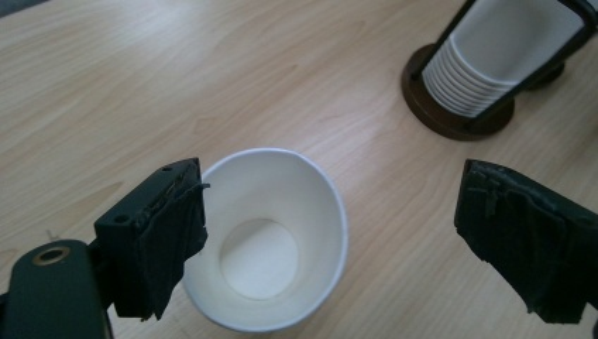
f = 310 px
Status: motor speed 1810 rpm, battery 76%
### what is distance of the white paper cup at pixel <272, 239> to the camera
about 21.4 centimetres

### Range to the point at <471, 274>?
about 22.2 centimetres

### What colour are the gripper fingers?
Black

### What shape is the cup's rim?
Round

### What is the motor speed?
1810 rpm

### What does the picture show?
A white cup sits on a light wooden surface between two dark gripper fingers, with a stack of white cups in a dark holder behind it.

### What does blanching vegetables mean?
Briefly boiling, then cooling quickly

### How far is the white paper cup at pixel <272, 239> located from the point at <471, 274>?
about 14.8 centimetres

